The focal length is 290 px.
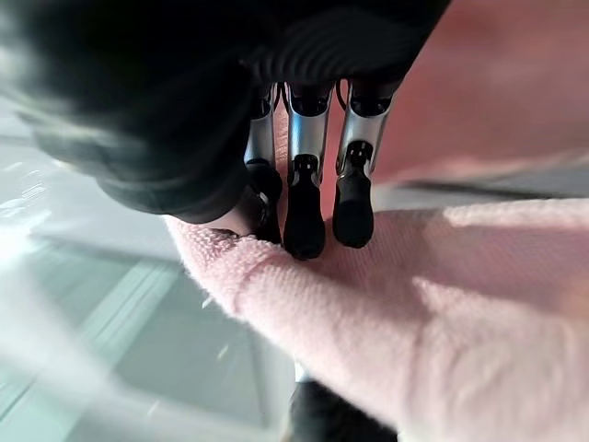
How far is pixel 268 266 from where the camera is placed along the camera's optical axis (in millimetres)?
105

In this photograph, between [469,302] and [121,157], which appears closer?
[121,157]

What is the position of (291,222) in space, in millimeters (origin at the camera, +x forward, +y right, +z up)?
(123, 4, 6)

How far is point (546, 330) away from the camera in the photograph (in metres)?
0.116

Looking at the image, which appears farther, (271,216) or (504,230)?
(504,230)

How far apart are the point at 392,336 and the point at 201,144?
8.7cm

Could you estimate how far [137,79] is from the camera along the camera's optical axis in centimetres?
4.5

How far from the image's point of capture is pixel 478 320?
4.91 inches

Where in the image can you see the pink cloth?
(386,304)

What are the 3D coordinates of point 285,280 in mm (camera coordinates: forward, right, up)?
(103, 2, -16)

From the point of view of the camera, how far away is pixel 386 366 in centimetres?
9.6

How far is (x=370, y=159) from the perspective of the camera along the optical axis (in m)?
0.135

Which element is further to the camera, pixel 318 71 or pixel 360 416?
pixel 360 416

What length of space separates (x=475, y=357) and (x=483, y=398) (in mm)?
13

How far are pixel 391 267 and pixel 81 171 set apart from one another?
12.7cm

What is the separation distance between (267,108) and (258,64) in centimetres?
6.1

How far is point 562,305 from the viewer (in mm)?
125

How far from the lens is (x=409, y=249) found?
0.143 metres
